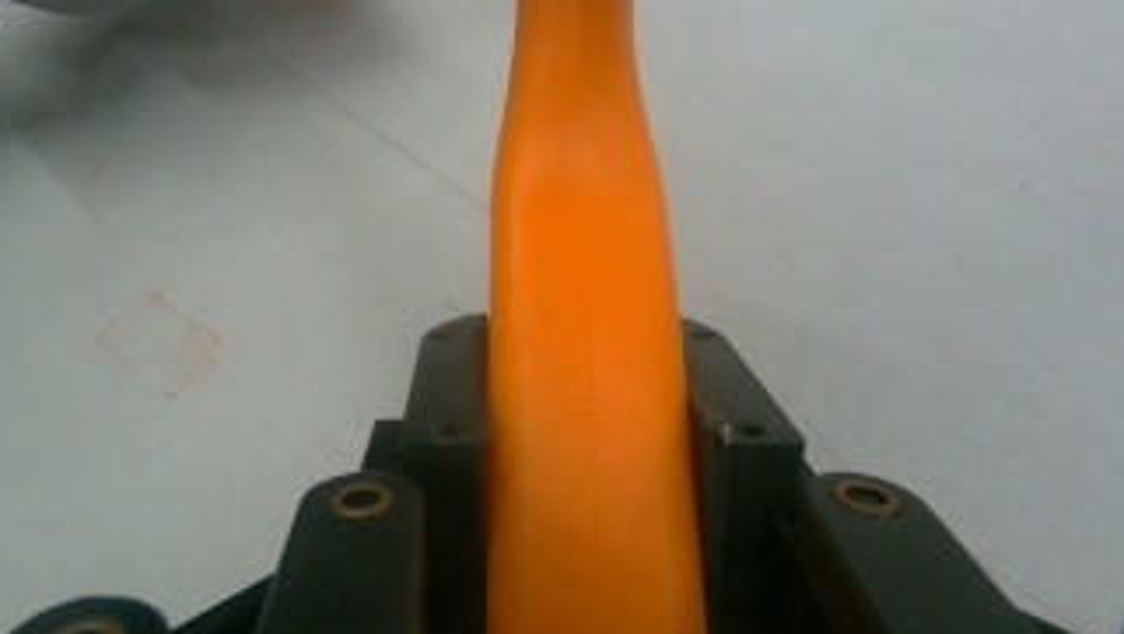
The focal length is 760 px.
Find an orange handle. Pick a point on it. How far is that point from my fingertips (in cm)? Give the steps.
Where the fingertips would meet: at (559, 380), depth: about 11.2 cm
Orange handle: at (597, 632), depth: about 7.3 cm
Ahead = object depth - fingertip depth = 7.3 - 11.2 = -3.9 cm
Right of the fingertips: about 0.1 cm
Down from the fingertips: about 2.2 cm
Total distance = sqrt(ahead^2 + right^2 + down^2) = sqrt((-3.9)^2 + 0.1^2 + 2.2^2) = 4.5 cm
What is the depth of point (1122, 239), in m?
0.180
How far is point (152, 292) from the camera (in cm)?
25.5
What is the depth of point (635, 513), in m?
0.078
